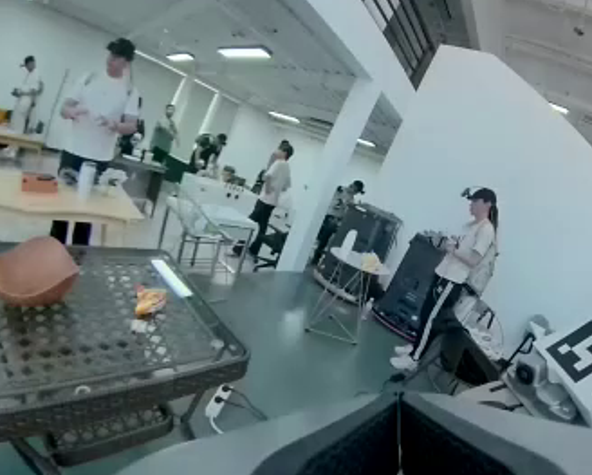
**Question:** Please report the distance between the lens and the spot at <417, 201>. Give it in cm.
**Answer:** 319.3 cm.

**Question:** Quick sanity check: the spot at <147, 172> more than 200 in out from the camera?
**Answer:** No.

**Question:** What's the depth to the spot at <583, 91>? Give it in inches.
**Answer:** 121.2 in.

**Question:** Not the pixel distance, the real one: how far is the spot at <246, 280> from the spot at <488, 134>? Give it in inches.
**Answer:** 128.2 in.

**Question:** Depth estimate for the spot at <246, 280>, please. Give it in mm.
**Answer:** 2798 mm.

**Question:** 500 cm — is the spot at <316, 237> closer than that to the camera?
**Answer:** Yes.

